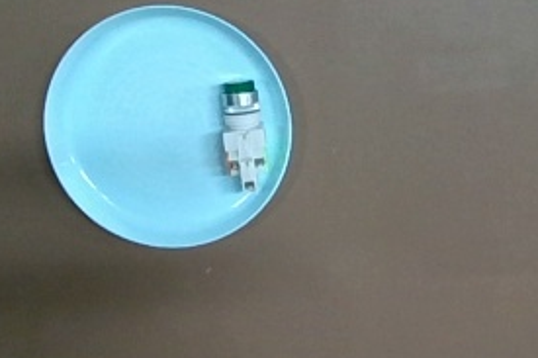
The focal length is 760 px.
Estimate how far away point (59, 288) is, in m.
0.61
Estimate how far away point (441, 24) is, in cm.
57.5
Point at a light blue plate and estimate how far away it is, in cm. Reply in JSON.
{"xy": [132, 122], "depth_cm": 58.0}
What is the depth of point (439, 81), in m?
0.58
